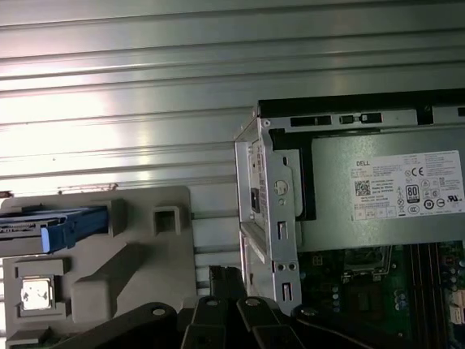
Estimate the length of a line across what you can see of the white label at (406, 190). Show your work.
True size ≈ 4.1 cm
Endpoints: (404, 155), (409, 216)
Apparent size = √((409 − 404)² + (216 − 155)²) = 61 px
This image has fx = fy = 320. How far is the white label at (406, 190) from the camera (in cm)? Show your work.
Distance = focal length × true size ÷ apparent size = 320 × 4.1 ÷ 61 = 21.5 cm
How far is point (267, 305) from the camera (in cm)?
11.1
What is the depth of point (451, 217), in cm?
21.6
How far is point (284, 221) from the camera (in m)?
0.201
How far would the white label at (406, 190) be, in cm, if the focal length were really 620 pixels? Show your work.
Distance = focal length × true size ÷ apparent size = 620 × 4.1 ÷ 61 = 41.7 cm
